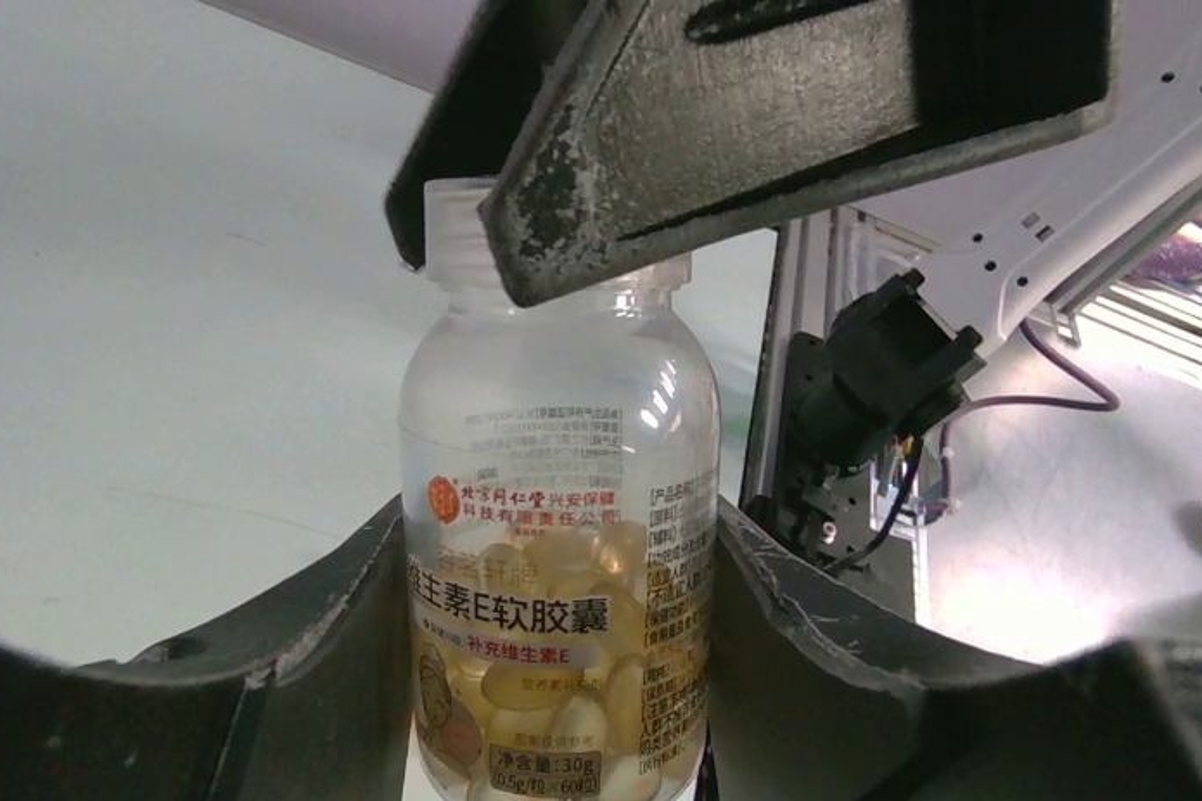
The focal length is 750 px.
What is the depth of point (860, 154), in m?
0.106
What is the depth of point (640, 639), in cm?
10.5
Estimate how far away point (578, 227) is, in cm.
9.4
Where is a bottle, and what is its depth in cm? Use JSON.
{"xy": [559, 402], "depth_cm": 9.9}
